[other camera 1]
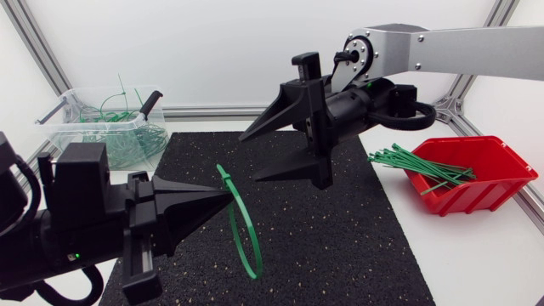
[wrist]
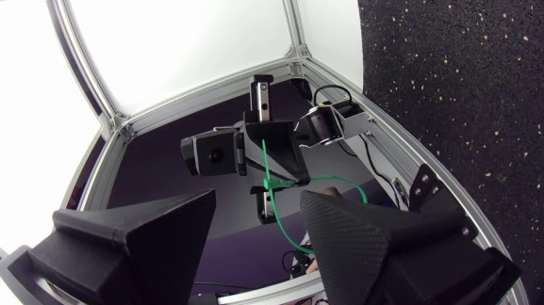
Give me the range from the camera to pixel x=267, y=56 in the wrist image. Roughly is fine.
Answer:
723 mm
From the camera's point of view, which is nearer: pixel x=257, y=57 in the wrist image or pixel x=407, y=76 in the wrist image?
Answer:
Pixel x=407, y=76 in the wrist image
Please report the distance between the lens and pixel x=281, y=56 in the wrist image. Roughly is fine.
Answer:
732 mm
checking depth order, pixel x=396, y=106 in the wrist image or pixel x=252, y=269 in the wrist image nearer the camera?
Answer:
Pixel x=396, y=106 in the wrist image
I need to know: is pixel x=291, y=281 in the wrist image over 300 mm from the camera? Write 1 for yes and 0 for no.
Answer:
0
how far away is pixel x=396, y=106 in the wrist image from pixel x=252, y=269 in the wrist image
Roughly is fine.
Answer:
1730 mm
